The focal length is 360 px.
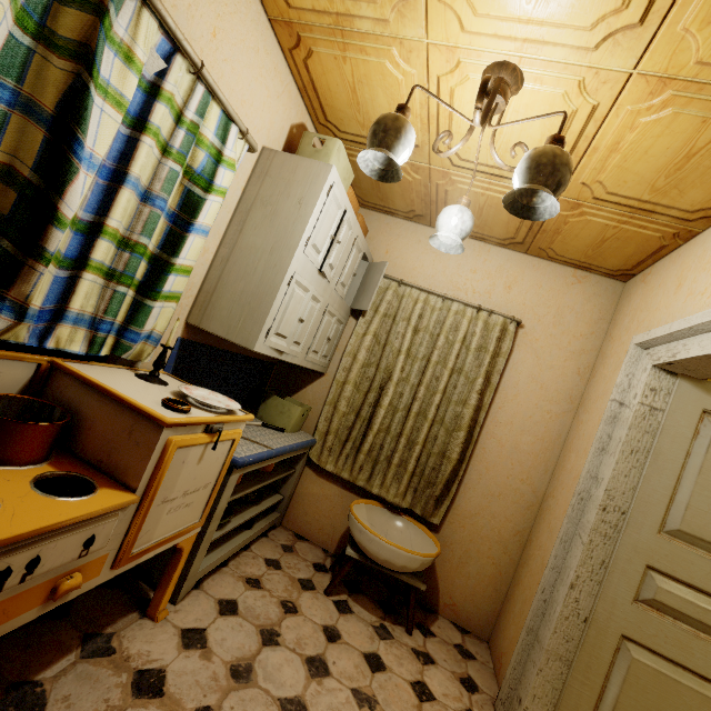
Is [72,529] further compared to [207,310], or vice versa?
[207,310]

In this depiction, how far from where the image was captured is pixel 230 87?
173 centimetres

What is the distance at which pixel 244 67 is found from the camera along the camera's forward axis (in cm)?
177

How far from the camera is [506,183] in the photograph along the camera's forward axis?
2246mm

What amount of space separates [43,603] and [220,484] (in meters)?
0.84

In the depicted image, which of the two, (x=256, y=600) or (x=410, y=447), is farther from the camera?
(x=410, y=447)

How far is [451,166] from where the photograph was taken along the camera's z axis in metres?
2.29

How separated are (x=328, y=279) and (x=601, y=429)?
6.28 ft

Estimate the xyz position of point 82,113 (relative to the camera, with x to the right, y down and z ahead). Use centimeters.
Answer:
(-85, -76, 111)

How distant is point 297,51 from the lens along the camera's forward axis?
1.91 m

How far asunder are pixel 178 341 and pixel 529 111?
2165mm

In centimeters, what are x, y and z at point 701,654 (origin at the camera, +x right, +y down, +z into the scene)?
(165, 143, 170)

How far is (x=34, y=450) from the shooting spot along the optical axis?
1.16 metres

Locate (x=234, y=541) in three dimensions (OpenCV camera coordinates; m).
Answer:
(-0.79, 1.22, 2.33)

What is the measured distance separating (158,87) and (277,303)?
1005 millimetres

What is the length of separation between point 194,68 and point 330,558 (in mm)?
3181

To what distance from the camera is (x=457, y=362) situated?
2.87 meters

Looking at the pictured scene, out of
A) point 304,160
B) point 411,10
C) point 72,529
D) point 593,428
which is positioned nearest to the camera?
point 72,529

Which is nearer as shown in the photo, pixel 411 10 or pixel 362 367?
pixel 411 10

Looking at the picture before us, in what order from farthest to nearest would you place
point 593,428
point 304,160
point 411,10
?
1. point 593,428
2. point 304,160
3. point 411,10

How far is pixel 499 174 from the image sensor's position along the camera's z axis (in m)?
2.19

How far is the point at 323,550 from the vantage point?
9.70ft

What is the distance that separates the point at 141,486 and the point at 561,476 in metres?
2.59
